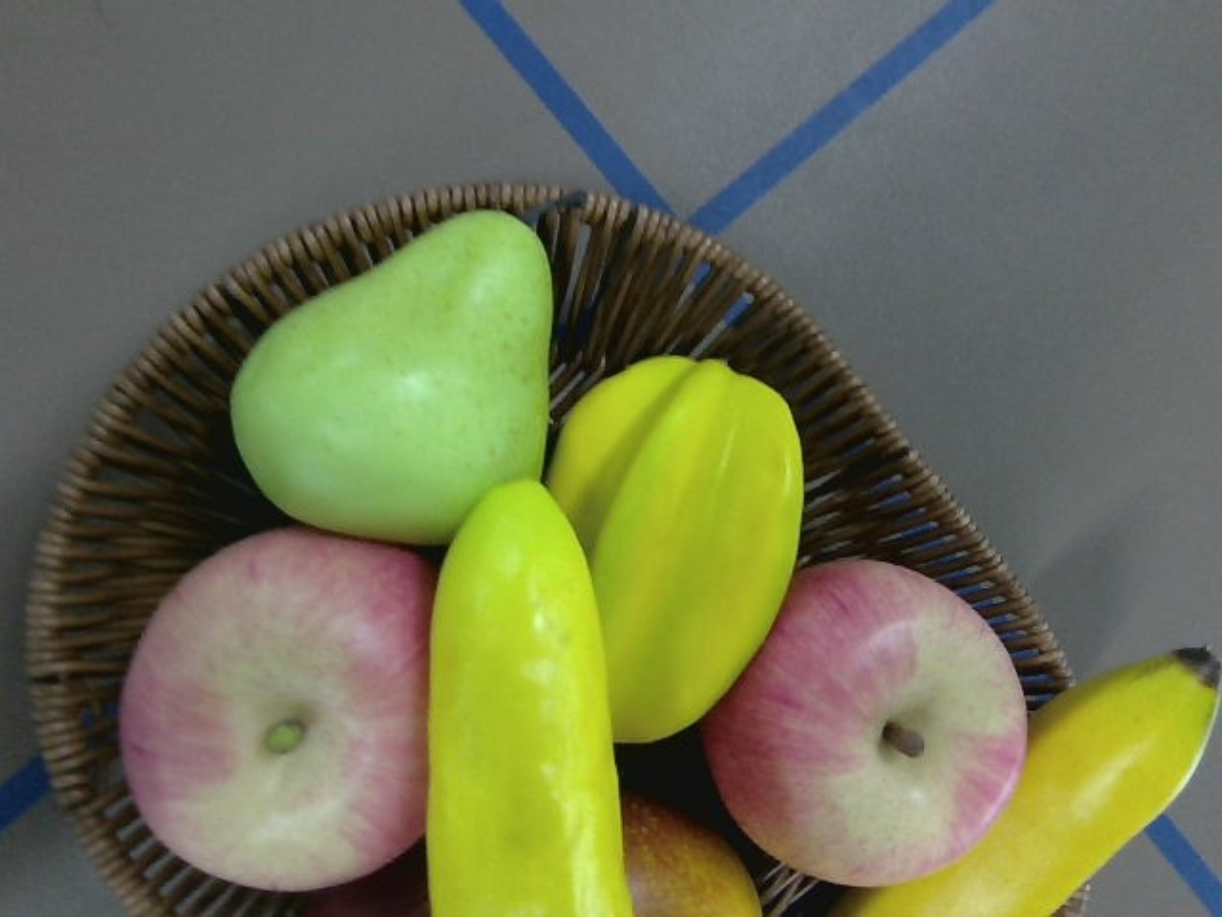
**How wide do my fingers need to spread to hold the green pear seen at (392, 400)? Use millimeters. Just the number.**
80

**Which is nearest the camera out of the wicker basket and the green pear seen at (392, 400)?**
green pear

